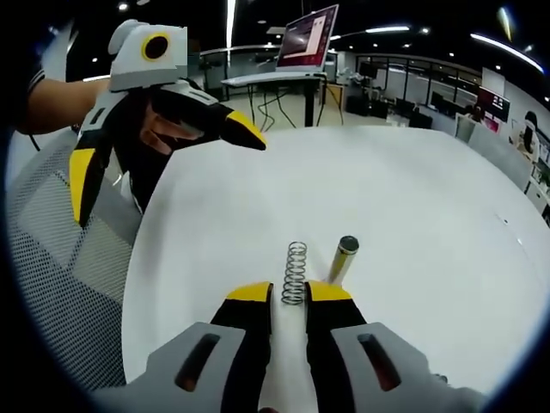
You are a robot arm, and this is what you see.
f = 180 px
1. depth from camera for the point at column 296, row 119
120.9 in
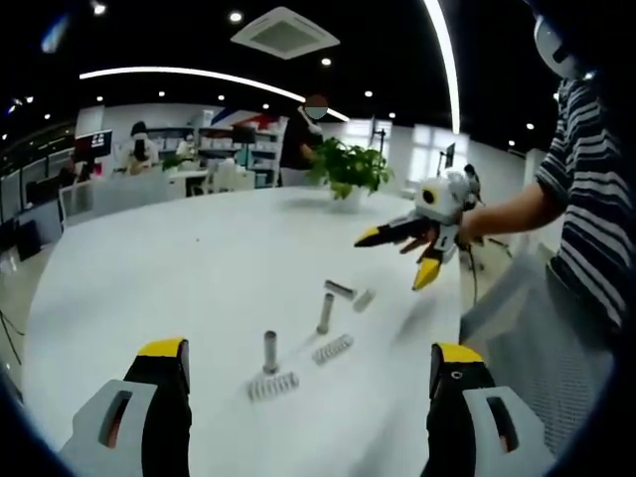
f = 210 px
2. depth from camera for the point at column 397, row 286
15.1 in
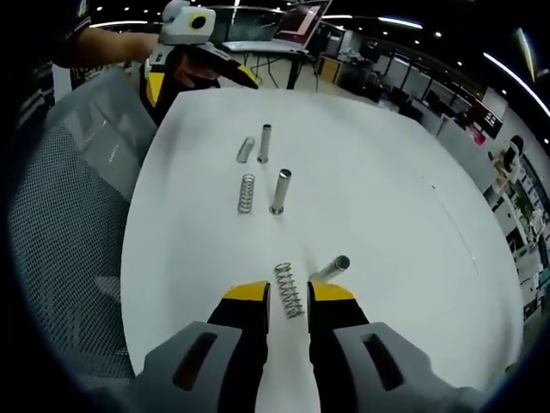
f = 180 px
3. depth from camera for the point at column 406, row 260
7.6 in
